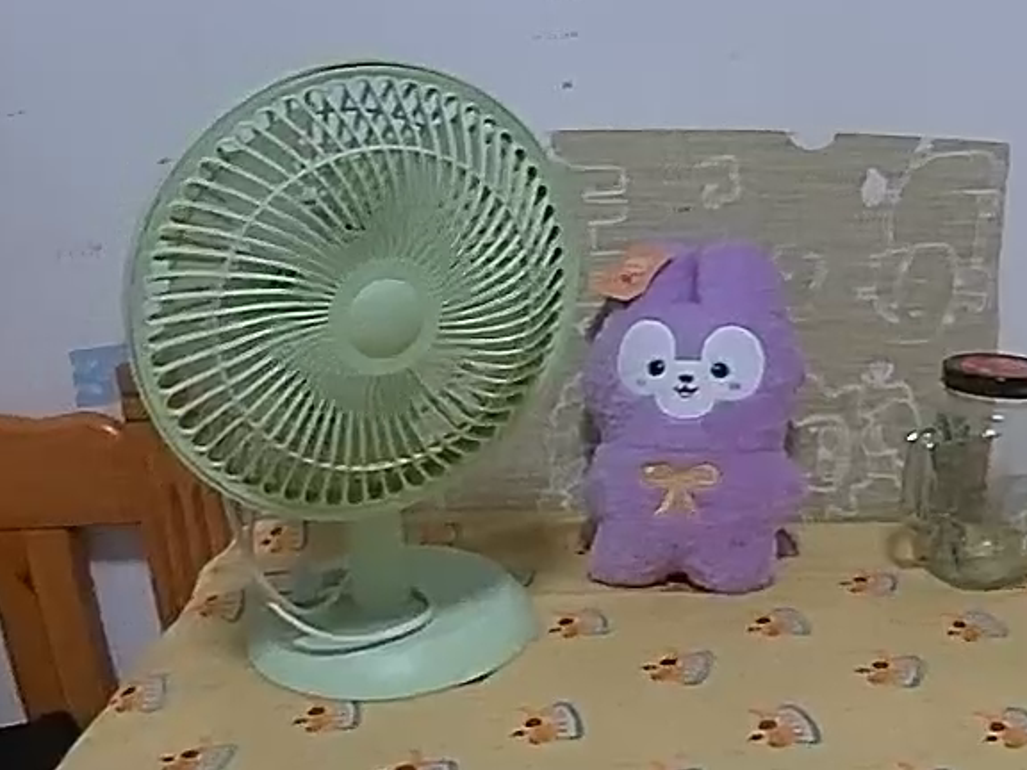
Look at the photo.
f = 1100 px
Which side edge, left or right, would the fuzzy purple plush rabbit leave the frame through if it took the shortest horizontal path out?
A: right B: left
A
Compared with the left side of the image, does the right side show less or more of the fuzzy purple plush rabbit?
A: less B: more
B
